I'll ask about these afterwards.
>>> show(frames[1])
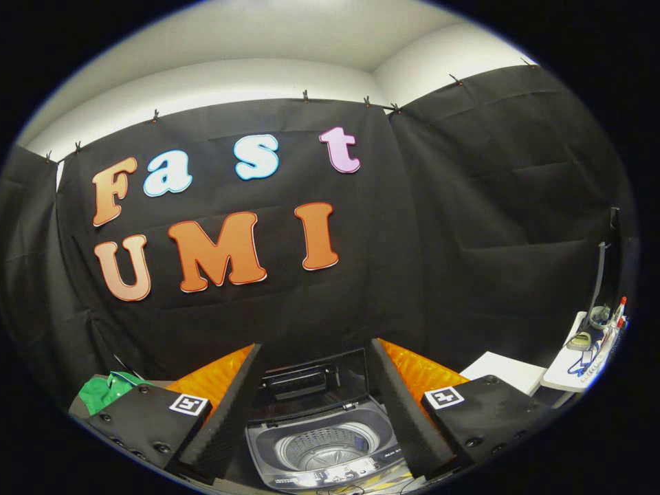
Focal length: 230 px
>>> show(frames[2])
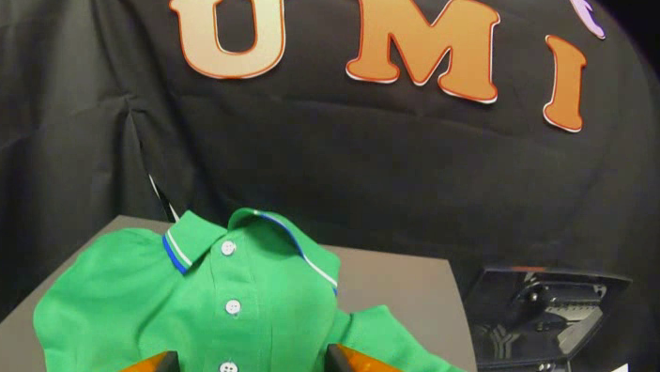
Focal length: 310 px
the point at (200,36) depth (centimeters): 71.0
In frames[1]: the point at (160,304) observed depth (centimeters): 78.1
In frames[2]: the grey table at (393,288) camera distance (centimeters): 27.2
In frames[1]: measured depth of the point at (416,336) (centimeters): 113.2
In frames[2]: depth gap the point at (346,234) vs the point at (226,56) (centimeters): 21.8
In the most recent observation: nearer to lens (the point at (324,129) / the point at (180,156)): point at (324,129)
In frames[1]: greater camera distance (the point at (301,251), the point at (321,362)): point at (301,251)
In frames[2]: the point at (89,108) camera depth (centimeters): 62.9
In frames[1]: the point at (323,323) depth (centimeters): 101.0
